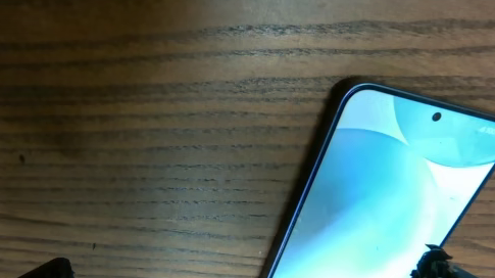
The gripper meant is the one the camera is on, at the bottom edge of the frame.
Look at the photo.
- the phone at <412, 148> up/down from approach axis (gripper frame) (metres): up by 0.02
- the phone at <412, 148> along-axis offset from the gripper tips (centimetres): 4
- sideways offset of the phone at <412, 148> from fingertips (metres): right by 0.07
